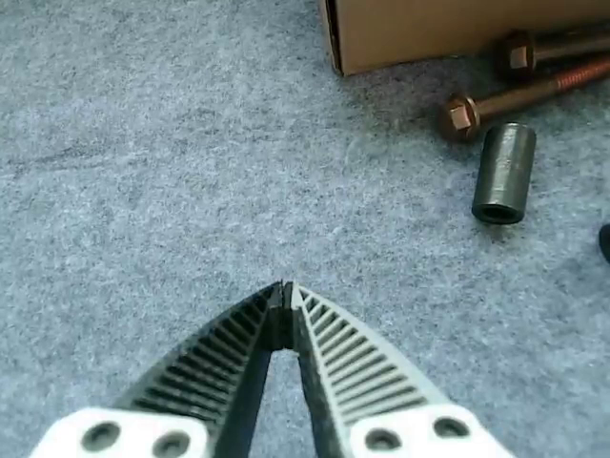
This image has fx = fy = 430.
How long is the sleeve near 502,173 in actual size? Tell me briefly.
About 0.036 m.
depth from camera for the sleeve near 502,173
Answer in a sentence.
The depth is 0.148 m.
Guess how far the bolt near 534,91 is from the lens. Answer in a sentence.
It's about 0.162 m away.
